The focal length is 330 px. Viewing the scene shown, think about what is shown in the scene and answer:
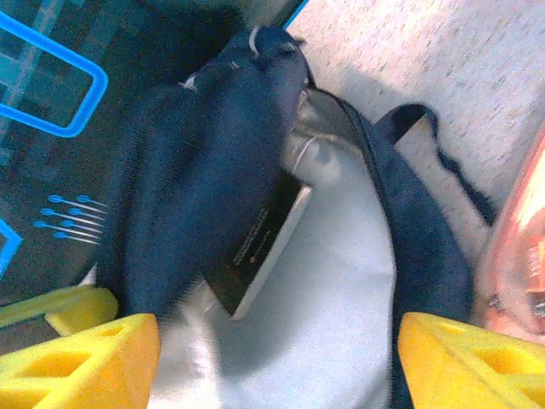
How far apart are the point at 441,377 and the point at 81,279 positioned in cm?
83.6

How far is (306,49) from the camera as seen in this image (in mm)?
406

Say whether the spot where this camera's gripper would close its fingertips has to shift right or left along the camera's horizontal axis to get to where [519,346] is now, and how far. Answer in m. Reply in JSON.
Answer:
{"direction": "right", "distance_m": 0.050}

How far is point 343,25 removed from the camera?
37.1 centimetres

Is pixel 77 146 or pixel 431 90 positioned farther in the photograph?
pixel 77 146

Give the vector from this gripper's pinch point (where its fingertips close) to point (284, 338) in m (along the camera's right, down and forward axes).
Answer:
(0.008, 0.077, 0.190)

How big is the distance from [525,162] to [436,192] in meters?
0.060

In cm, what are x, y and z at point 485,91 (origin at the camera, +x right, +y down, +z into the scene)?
(15.7, -8.6, 24.5)

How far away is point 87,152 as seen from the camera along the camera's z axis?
1.717 feet

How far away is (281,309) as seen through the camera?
0.952ft

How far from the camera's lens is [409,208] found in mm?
218

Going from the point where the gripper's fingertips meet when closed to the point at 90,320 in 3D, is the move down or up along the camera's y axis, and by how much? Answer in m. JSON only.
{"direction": "down", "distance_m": 0.024}

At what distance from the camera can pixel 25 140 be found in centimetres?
47.8

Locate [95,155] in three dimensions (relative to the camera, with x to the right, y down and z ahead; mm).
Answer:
(-286, -84, 532)

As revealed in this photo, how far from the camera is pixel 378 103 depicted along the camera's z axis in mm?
310

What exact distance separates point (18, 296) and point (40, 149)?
16.73 inches

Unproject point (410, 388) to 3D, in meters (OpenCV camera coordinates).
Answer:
(0.036, 0.048, 0.088)

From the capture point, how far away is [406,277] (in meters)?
0.203

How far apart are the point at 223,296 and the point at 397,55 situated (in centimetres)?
27.5

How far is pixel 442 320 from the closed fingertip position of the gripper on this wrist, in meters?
0.043

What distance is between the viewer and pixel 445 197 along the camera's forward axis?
24.4 cm

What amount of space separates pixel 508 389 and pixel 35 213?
0.693 meters

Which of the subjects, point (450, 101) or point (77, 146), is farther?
point (77, 146)

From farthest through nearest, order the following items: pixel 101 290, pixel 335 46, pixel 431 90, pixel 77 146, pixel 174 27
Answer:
pixel 77 146 > pixel 174 27 > pixel 335 46 > pixel 431 90 > pixel 101 290

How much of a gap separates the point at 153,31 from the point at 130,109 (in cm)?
12.0

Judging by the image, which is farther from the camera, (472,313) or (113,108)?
(113,108)

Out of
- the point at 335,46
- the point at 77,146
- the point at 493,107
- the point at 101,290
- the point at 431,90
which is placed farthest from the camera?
the point at 77,146
